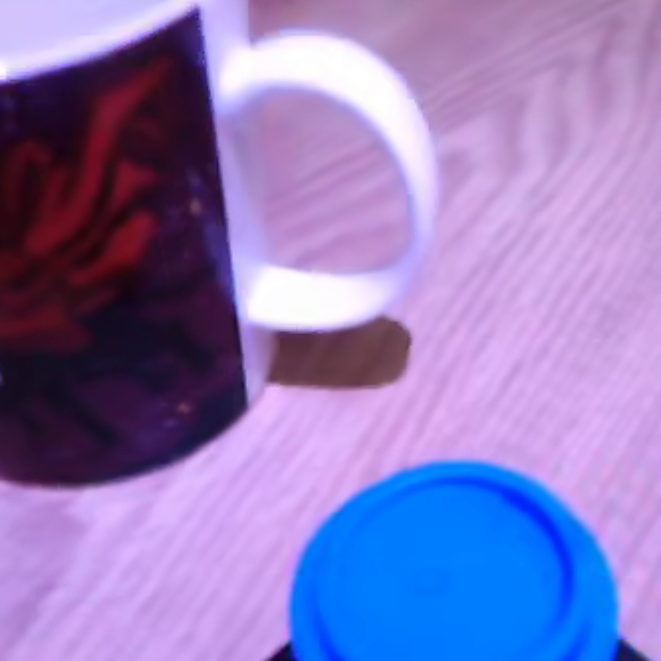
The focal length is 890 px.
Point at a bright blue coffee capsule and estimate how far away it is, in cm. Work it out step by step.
Pixel: (455, 606)
Opposite edges: (290, 615), (618, 615)
Apparent span = 618 - 290 = 328 px
Actual span ≈ 3.2 cm
Depth = focal length · actual span / apparent span = 890 · 3.2 / 328 = 8.7 cm
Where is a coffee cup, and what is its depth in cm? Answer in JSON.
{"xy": [32, 261], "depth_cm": 12.4}
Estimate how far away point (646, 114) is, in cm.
24.9
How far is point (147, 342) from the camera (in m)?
0.14
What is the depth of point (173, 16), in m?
0.12
